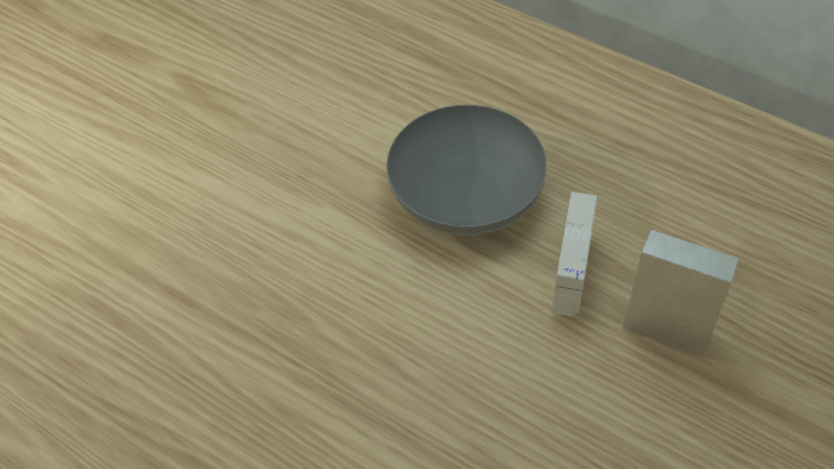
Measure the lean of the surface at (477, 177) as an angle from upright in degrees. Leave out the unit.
90
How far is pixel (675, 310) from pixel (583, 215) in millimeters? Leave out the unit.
149
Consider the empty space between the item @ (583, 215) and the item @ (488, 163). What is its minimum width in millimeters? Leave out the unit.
37
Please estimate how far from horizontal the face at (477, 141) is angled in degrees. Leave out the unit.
39
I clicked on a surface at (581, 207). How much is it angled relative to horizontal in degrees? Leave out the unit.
0
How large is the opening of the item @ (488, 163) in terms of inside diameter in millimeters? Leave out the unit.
187
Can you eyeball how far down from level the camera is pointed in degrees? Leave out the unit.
53
